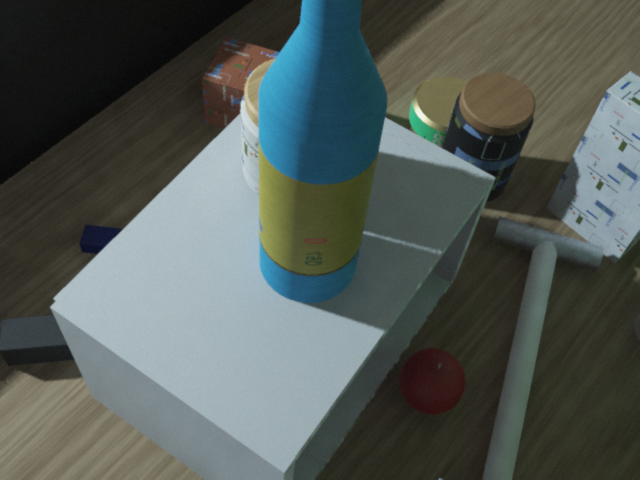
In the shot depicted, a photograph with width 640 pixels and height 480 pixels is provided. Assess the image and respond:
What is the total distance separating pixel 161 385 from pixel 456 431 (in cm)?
30.5

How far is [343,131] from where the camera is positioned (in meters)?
0.451

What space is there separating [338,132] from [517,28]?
2.214 feet

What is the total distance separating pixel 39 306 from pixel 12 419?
11.5 cm

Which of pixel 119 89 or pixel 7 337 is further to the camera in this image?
pixel 119 89

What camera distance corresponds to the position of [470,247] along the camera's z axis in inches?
33.70

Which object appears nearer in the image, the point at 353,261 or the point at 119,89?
the point at 353,261

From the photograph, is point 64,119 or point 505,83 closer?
point 505,83

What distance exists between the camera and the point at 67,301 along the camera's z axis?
0.599 meters

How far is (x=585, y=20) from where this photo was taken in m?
1.059

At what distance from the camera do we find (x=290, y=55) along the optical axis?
438 mm

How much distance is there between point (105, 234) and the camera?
818 mm

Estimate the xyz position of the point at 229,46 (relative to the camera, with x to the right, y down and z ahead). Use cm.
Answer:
(-10.0, -21.3, 89.2)

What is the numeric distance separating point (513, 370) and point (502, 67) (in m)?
0.419

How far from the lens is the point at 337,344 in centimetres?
59.4

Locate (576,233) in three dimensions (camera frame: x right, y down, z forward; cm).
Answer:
(27.7, -0.7, 87.4)

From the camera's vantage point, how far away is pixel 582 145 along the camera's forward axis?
0.795m
